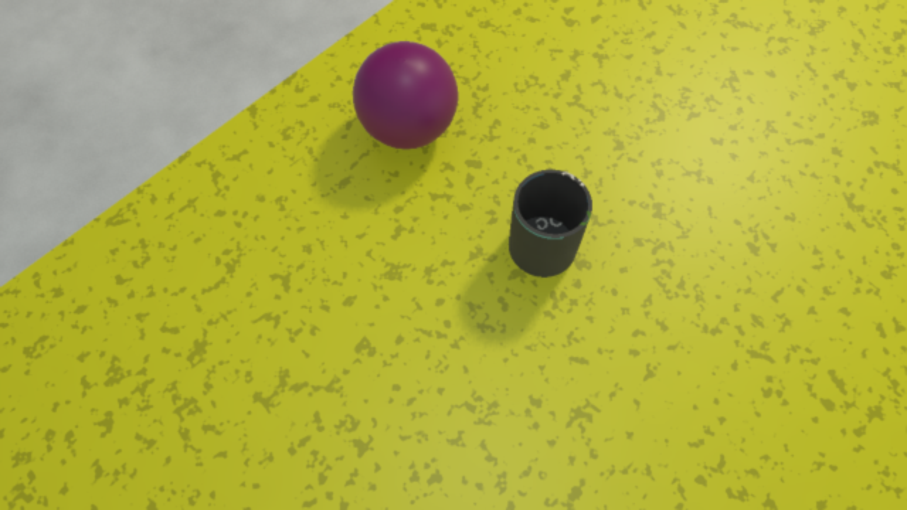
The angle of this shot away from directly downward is 26°.
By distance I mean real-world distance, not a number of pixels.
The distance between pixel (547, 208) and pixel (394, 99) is 9.7 centimeters.
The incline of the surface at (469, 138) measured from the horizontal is 0°.
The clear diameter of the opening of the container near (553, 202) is 3.3 centimeters.
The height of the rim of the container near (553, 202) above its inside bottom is 4.3 centimeters.
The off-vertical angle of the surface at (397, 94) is 53°.
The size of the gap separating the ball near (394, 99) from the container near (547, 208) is 5.9 centimeters.
